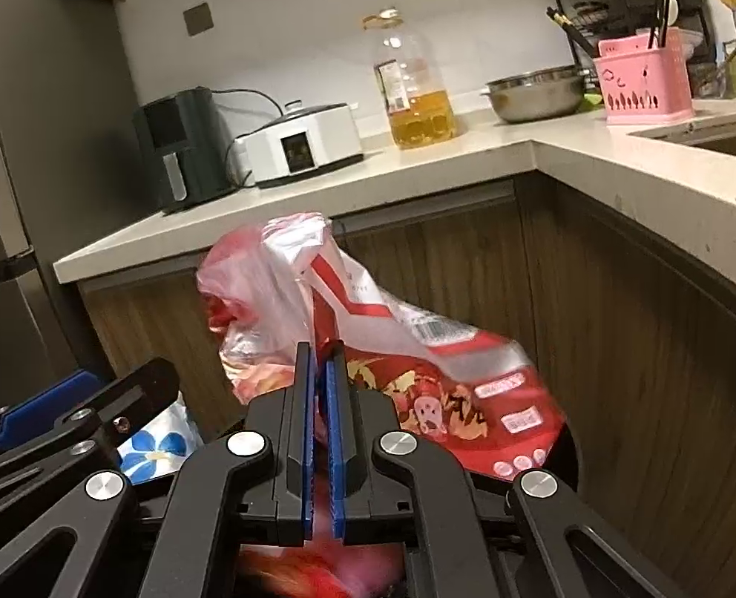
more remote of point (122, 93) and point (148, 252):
point (122, 93)
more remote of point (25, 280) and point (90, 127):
point (90, 127)
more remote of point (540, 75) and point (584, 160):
point (540, 75)
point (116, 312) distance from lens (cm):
85.7
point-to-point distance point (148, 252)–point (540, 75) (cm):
92.1
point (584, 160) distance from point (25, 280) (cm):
98.2
